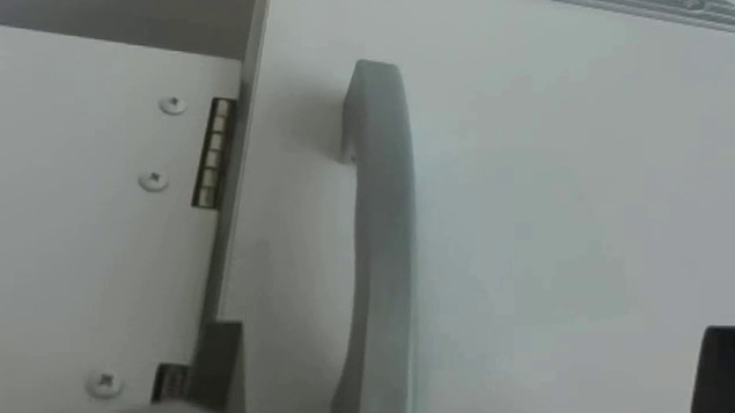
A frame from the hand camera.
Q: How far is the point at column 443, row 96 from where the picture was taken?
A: 26.8 centimeters
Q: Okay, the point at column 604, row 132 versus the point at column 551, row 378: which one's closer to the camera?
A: the point at column 551, row 378
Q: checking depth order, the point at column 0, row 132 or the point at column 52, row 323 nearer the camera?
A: the point at column 52, row 323
